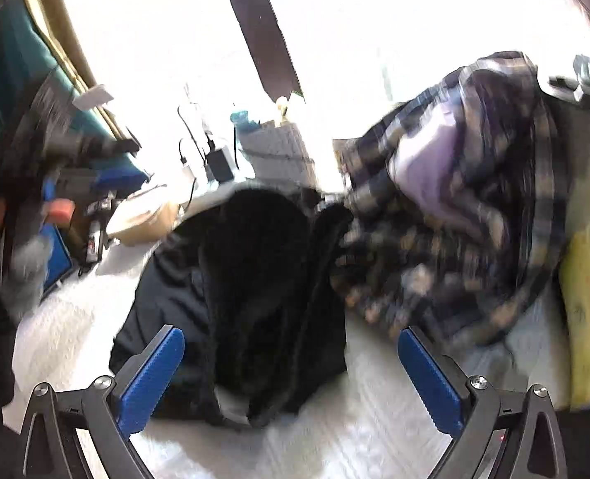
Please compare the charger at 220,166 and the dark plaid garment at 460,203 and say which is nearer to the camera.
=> the dark plaid garment
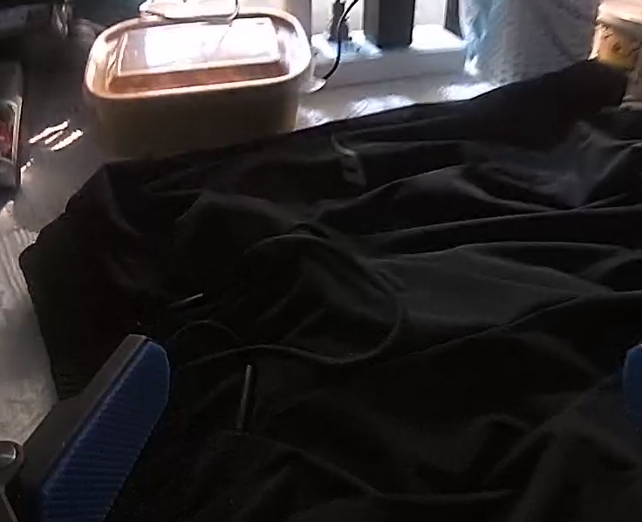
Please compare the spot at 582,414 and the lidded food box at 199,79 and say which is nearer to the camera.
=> the spot at 582,414
